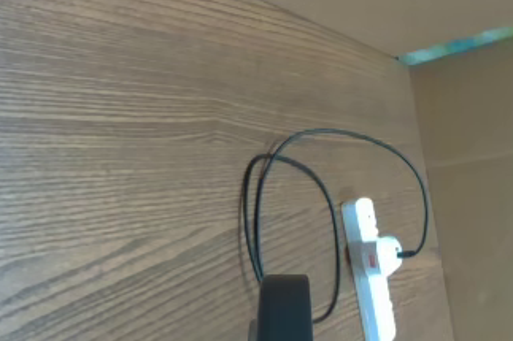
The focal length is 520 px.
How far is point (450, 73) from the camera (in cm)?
101.6
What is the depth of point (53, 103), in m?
0.37
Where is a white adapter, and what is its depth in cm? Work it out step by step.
Pixel: (375, 259)
Edges: (354, 275), (396, 268)
Apparent size = sqrt((396 - 354)^2 + (275 - 268)^2) = 43 px
Real size: about 5.9 cm
Distance from the camera = focal length * real size / apparent size = 520 * 5.9 / 43 = 71.3 cm
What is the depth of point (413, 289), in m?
0.91
